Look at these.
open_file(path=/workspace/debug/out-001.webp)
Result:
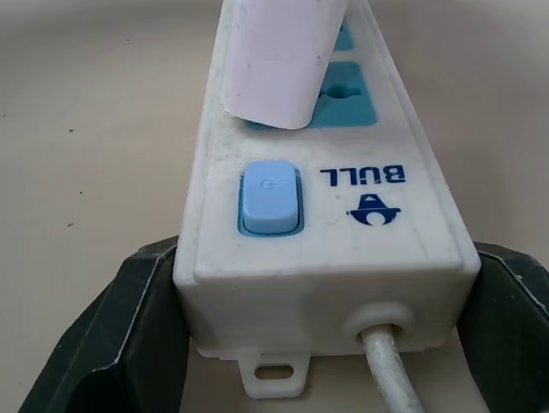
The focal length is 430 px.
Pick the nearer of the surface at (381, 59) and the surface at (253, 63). the surface at (253, 63)
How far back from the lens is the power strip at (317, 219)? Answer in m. 0.080 meters
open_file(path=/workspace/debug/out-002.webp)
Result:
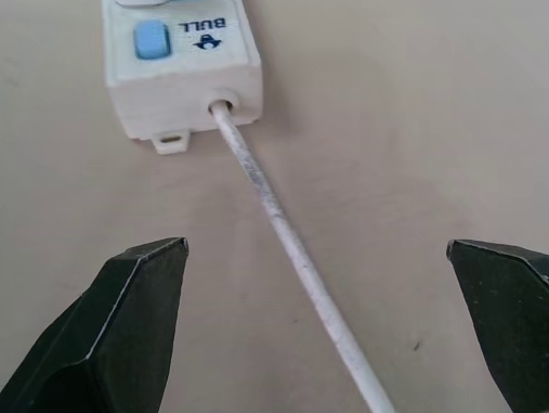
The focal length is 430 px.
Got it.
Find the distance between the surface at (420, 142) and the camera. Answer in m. 0.193 meters
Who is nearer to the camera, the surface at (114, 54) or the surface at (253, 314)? the surface at (253, 314)
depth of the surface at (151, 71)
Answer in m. 0.162 meters
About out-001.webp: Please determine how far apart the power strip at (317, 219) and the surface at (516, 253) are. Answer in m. 0.036 meters
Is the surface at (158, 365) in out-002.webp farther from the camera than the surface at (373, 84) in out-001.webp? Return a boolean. false
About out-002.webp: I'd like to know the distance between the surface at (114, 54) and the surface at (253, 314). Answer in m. 0.112 meters
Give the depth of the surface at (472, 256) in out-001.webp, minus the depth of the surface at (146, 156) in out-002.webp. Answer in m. -0.115 meters
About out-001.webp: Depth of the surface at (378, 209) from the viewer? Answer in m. 0.080 meters
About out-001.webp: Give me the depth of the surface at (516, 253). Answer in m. 0.075 meters
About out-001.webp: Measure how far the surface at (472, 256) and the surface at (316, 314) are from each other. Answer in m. 0.029 meters
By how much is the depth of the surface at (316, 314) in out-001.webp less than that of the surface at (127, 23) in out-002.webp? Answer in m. 0.096 meters
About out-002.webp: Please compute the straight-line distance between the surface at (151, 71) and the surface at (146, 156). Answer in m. 0.040 meters
